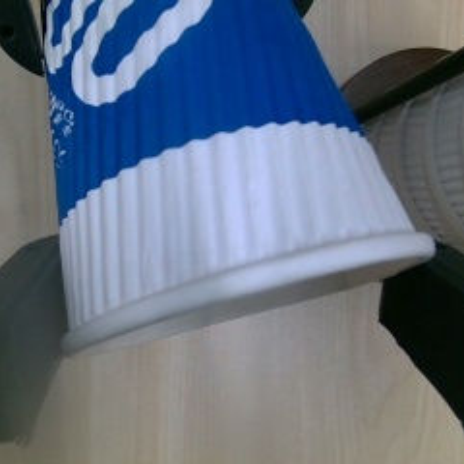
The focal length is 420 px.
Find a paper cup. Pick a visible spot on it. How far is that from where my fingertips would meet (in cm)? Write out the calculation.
Where the fingertips would meet: at (223, 263), depth ≈ 11.2 cm
Paper cup: at (232, 215), depth ≈ 5.1 cm
Forward = object depth - fingertip depth = 5.1 - 11.2 = -6.1 cm
Right of the fingertips ≈ -0.4 cm
Down from the fingertips ≈ -1.0 cm
Straight-line distance = sqrt(forward^2 + right^2 + down^2) = sqrt((-6.1)^2 + (-0.4)^2 + (-1.0)^2) = 6.2 cm
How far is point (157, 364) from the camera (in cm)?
17.7
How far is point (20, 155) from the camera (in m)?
0.169
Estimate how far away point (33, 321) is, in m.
0.068
